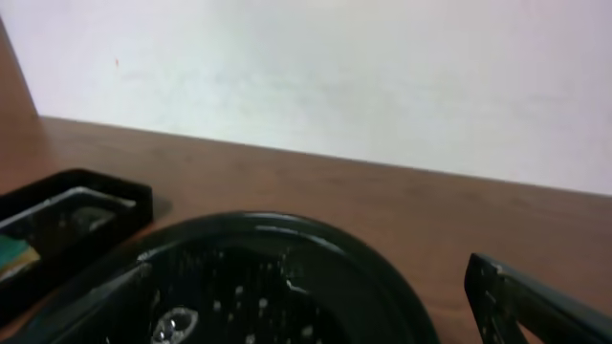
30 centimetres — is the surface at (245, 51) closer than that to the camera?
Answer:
No.
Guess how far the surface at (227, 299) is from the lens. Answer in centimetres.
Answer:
30.7
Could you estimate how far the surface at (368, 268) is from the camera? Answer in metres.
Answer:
0.348
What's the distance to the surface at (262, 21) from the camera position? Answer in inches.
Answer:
22.1
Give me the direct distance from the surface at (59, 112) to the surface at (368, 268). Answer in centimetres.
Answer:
93.0
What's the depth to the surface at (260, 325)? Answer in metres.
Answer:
0.281
